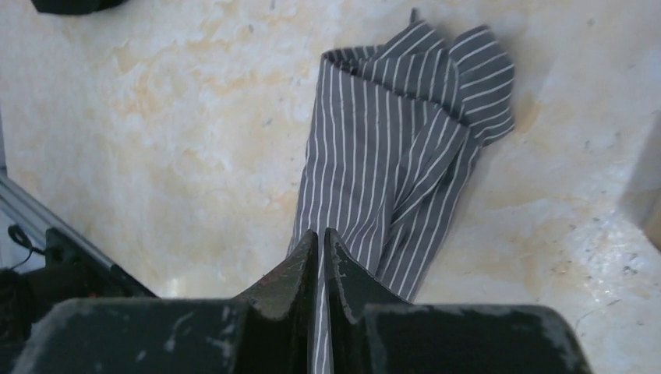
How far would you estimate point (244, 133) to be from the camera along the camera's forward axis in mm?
266

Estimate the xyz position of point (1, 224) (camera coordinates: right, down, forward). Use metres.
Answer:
(-0.572, 0.062, 0.580)

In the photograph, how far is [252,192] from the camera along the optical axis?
10.73 inches

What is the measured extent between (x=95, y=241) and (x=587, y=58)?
0.519 metres

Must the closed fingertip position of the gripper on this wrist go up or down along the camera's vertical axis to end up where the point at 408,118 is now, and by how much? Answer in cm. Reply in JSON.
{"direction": "up", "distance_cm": 5.8}

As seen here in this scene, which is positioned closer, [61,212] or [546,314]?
[546,314]

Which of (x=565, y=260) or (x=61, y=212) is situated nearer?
(x=565, y=260)

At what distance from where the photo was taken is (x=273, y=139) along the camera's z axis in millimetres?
252

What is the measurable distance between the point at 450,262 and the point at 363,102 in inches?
4.22

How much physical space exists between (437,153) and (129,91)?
0.312 m

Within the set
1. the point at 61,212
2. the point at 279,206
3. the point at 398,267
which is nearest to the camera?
the point at 398,267

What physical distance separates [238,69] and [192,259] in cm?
18.7

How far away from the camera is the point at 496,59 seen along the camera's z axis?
156 millimetres

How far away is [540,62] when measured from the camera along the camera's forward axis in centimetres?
16.1

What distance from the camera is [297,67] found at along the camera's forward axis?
9.08 inches

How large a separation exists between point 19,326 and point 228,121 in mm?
341

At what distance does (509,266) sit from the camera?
0.185 metres

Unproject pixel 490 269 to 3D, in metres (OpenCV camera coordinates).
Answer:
(0.091, 0.045, 0.190)

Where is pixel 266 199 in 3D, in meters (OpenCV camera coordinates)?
(-0.051, 0.008, 0.267)

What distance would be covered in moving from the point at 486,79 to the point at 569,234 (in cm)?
8.9

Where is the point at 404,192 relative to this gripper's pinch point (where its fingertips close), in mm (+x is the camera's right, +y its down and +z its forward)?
(46, -19, 46)

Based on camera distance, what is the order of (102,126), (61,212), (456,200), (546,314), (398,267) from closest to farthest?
(546,314), (456,200), (398,267), (102,126), (61,212)

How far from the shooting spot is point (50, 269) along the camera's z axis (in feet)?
1.335

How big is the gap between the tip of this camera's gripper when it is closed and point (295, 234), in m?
0.103

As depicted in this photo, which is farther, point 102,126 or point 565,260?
point 102,126

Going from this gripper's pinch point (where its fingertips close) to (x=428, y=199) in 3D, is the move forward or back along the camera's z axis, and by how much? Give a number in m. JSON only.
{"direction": "forward", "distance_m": 0.043}

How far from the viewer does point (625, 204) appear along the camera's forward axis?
154 millimetres
